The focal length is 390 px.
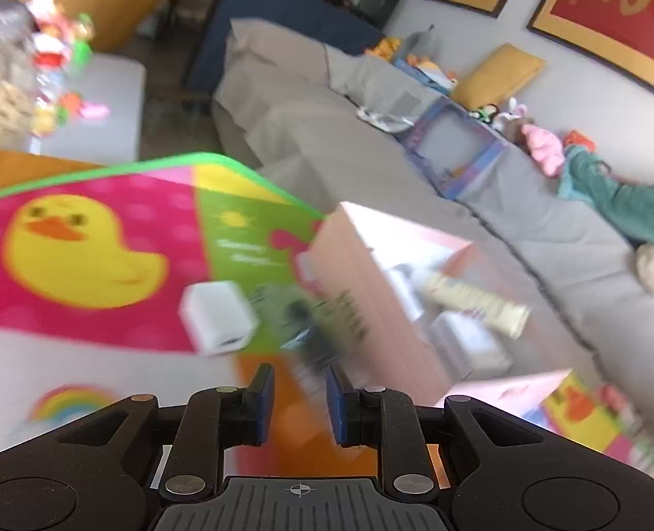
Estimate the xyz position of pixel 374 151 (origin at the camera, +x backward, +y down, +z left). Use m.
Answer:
(-1.187, -0.362, -0.155)

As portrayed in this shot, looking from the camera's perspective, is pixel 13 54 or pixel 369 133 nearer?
pixel 13 54

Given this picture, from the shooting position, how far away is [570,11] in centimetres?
109.8

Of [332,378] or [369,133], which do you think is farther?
[369,133]

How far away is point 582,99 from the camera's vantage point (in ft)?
3.67

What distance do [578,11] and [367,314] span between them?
1.68 m

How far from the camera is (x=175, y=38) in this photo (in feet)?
10.09

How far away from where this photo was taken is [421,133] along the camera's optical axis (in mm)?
1420

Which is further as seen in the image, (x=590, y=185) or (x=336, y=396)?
(x=590, y=185)

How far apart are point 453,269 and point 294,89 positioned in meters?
1.22

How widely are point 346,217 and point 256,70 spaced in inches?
58.66

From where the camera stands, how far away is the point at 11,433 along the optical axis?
12.3 centimetres

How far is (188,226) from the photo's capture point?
0.32 metres

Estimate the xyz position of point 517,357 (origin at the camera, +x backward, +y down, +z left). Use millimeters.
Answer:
(-360, 93, -199)

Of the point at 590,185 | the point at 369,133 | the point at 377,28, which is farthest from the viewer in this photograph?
the point at 377,28

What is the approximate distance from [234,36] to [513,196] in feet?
4.98

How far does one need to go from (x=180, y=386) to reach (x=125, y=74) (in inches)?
42.84

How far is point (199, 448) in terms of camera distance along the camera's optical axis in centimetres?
6.7

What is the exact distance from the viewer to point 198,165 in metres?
0.39

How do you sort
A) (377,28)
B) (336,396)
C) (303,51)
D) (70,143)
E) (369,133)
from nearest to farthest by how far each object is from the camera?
1. (336,396)
2. (70,143)
3. (369,133)
4. (303,51)
5. (377,28)

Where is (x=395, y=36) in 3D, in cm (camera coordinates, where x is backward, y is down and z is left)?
(-204.8, -139.4, -43.8)

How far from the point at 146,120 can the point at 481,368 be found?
1674 millimetres

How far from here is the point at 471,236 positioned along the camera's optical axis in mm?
948
